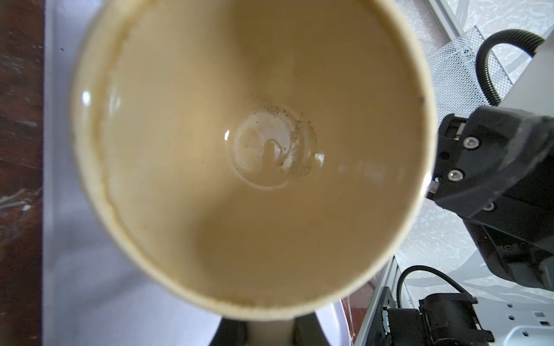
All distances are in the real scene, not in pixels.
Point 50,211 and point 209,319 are 5 inches apart.
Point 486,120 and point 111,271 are 9 inches apart.
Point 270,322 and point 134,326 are 4 inches apart.
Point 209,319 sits 6 inches from the camera.
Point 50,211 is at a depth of 4 inches.
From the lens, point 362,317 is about 13 inches away.
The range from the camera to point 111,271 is 4 inches.
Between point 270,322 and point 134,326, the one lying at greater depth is point 134,326.
